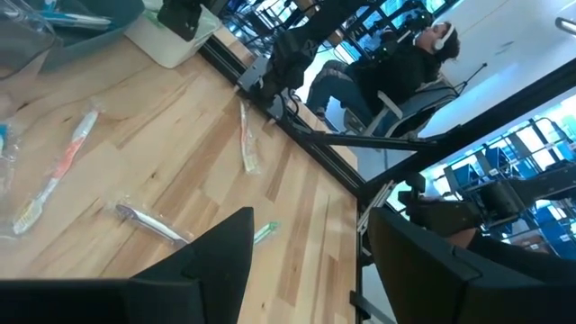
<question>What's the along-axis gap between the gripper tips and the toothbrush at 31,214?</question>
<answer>About 14.7 cm.</answer>
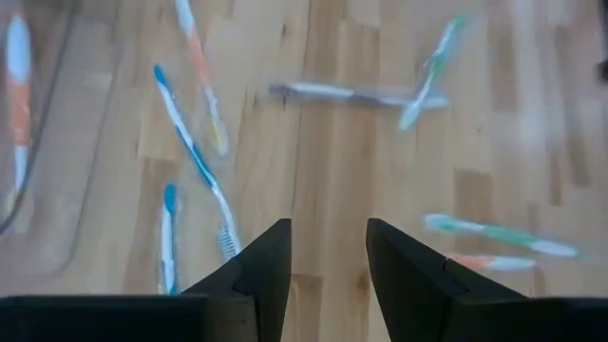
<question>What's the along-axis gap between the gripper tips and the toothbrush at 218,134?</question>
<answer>About 17.3 cm.</answer>
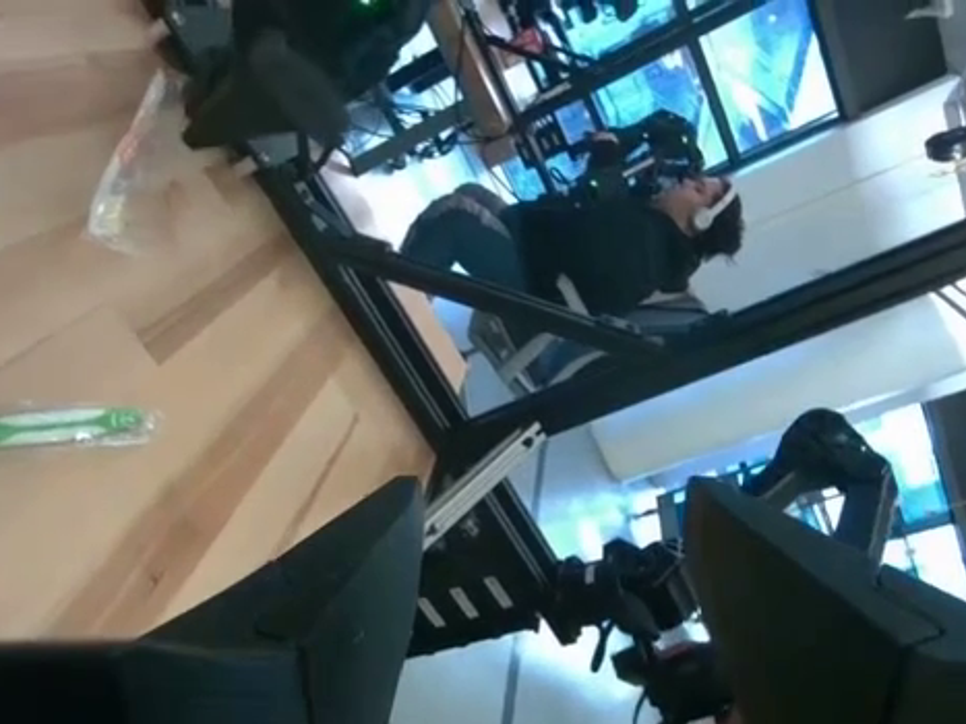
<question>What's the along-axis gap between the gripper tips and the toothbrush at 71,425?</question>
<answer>About 19.0 cm.</answer>
